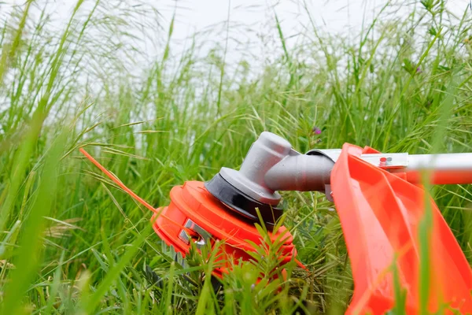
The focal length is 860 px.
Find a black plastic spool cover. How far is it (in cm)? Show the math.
Position in the image: (242, 202)
Edge pixels: (205, 182), (275, 221)
Size in the image = sqrt((275 - 205)^2 + (221 - 182)^2) = 80 px
True size ≈ 6.5 cm
Distance from the camera = focal length * true size / size in the image = 860 * 6.5 / 80 = 69.9 cm
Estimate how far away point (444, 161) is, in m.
0.660
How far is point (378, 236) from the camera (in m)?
0.569
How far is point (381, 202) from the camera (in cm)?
61.0
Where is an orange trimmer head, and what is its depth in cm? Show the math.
Position in the image: (212, 227)
Edge pixels: (158, 209), (293, 255)
Size in the image = sqrt((293 - 158)^2 + (255 - 209)^2) = 143 px
True size ≈ 11.4 cm
Distance from the camera = focal length * true size / size in the image = 860 * 11.4 / 143 = 68.6 cm
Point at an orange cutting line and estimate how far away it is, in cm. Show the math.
Position in the image: (127, 189)
Edge pixels: (79, 150), (187, 230)
Size in the image = sqrt((187 - 79)^2 + (230 - 150)^2) = 134 px
True size ≈ 11.3 cm
Distance from the camera = focal length * true size / size in the image = 860 * 11.3 / 134 = 72.5 cm
